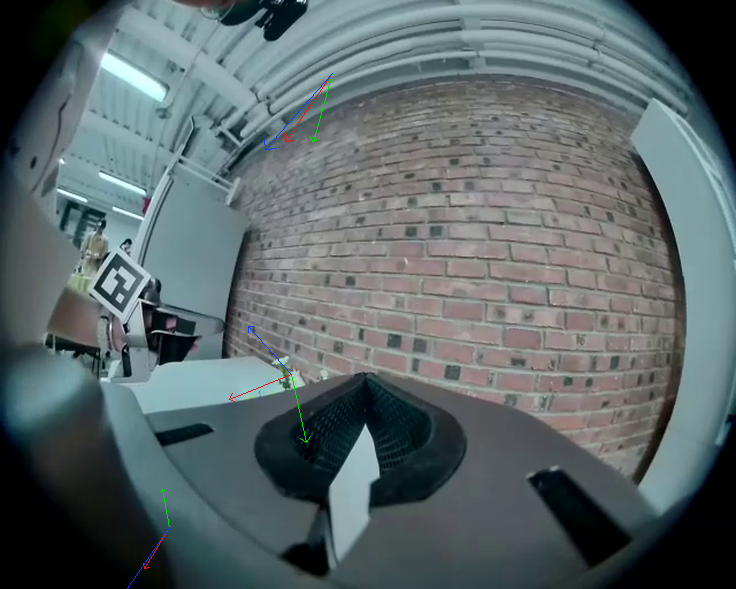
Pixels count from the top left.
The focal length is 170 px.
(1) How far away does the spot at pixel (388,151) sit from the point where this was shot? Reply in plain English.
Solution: I'd say 0.629 metres.
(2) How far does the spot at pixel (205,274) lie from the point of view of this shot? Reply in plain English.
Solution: 0.714 metres.
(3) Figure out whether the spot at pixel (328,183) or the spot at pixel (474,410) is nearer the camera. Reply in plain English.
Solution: It looks like the spot at pixel (474,410) is nearer.
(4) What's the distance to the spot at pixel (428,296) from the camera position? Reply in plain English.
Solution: 0.488 metres from the camera.
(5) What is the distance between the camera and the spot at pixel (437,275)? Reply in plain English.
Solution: Around 0.485 metres.
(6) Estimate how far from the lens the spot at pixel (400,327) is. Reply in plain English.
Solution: The depth is 0.506 metres.
